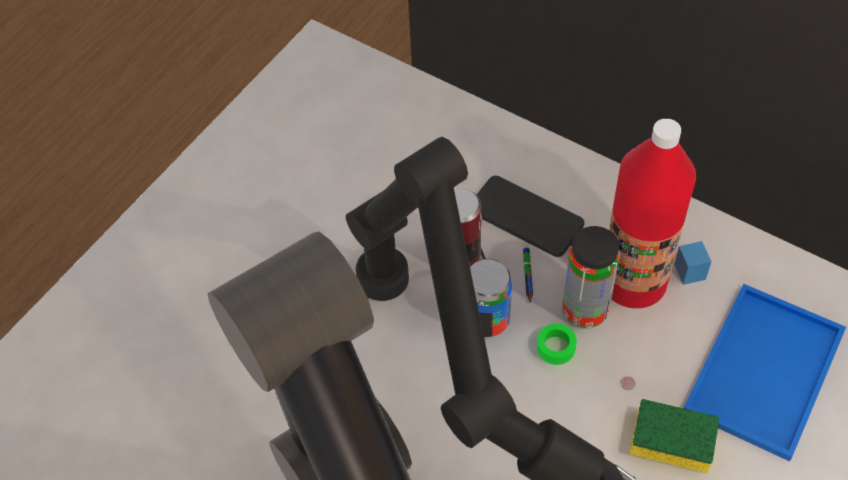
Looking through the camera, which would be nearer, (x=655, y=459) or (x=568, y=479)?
(x=568, y=479)

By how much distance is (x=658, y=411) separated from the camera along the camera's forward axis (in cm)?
140.2

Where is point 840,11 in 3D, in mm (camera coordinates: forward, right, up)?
(1598, 570, 313)

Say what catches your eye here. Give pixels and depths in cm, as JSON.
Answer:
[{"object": "jar", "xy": [590, 276], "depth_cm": 140.1}, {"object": "pen", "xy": [528, 273], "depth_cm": 154.6}]

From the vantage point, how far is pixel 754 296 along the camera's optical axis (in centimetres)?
152.1

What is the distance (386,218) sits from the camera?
135.2cm

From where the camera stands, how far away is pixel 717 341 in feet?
4.843

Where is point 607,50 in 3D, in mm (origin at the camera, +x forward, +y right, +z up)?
(1921, 302, 312)

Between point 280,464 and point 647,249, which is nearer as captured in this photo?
point 280,464

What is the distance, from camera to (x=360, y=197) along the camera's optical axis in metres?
1.637

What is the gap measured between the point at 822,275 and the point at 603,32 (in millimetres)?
572

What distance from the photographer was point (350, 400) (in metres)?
1.073

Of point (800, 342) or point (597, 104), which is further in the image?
point (597, 104)

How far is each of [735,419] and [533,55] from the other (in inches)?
33.02

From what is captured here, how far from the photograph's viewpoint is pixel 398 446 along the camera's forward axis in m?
1.234

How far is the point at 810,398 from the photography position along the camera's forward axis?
1.428 metres

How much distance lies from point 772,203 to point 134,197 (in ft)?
5.000

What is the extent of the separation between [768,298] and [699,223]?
0.483ft
